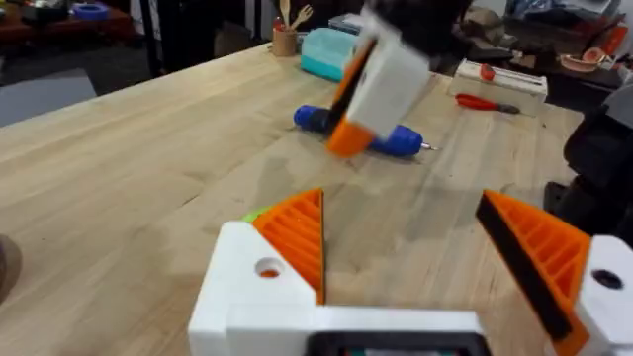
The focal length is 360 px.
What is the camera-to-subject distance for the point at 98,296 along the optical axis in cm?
31.0

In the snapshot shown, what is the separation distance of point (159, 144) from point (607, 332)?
51.7cm

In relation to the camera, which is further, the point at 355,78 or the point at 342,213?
the point at 342,213

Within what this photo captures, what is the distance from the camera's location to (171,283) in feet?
1.076

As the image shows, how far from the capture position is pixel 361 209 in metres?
0.443

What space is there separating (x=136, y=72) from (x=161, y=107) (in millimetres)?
2116

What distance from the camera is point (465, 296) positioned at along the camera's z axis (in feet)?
1.162

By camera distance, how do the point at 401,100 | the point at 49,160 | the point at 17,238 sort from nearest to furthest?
the point at 401,100 < the point at 17,238 < the point at 49,160

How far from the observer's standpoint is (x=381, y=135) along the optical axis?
26.5 cm

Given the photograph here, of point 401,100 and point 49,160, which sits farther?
point 49,160

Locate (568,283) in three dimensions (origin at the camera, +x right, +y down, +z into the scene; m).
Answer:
(0.081, 0.032, 0.114)

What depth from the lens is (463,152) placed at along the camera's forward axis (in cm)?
59.0

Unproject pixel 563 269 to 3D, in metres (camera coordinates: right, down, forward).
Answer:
(0.081, 0.029, 0.117)

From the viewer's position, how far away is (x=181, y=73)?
725 mm

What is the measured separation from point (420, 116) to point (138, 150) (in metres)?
0.493

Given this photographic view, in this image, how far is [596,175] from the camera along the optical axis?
34.6cm

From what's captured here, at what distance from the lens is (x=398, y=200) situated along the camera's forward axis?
46.7 cm

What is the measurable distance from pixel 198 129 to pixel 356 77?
1.060ft

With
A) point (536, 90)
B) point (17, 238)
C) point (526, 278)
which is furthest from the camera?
point (536, 90)

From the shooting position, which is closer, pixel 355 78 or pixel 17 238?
pixel 355 78

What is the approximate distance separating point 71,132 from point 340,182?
38.7 centimetres

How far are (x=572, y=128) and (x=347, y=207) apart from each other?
1.868 ft

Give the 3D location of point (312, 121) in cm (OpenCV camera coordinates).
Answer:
(-0.2, -9.5, 56.2)
